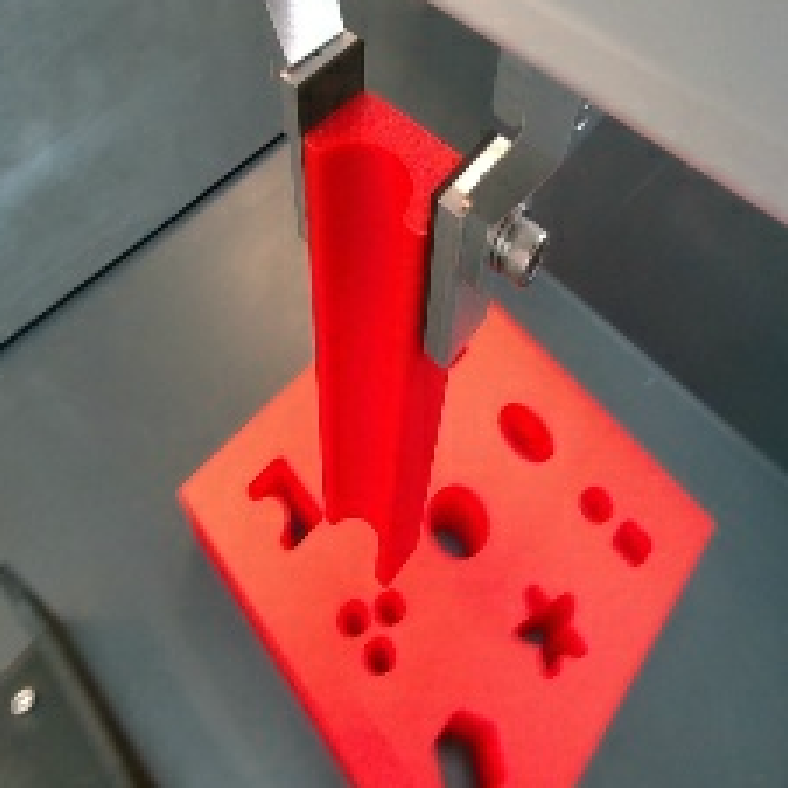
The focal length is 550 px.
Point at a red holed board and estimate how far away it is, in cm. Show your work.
Location: (551, 555)
Endpoints: (312, 712), (609, 415)
Size in pixels = sqrt((609 - 312)^2 + (712 - 415)^2) = 420 px
Actual size: about 23.0 cm
Depth = focal length * actual size / size in pixels = 550 * 23.0 / 420 = 30.1 cm
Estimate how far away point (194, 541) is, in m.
0.35
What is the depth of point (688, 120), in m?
0.07
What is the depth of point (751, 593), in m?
0.36
